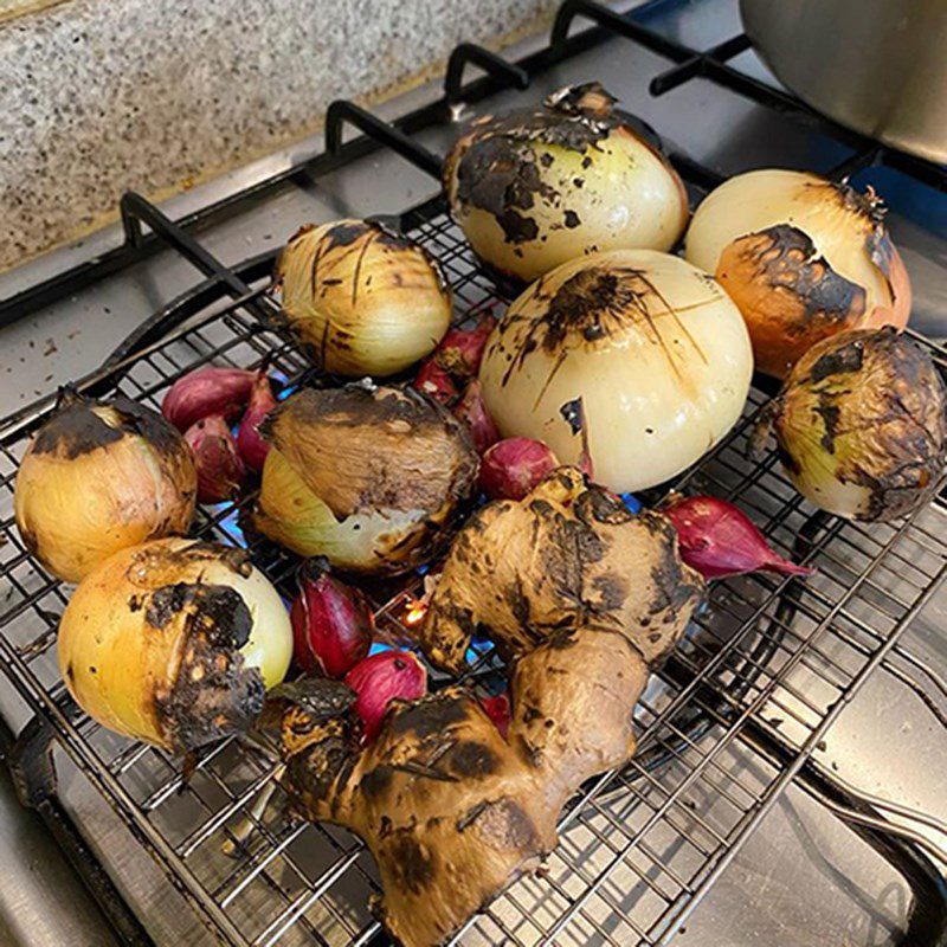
Is the whole onion @ (620, 366) more than 20 cm wide, edge to edge? Yes or no?
No
longest dimension the red shallot @ (723, 540)
(Unit: centimeters) Digits only.
5.0
Looking at the picture, what's the actual width of the red shallot @ (723, 540)? (Unit: centimeters) Digits only.
2.3
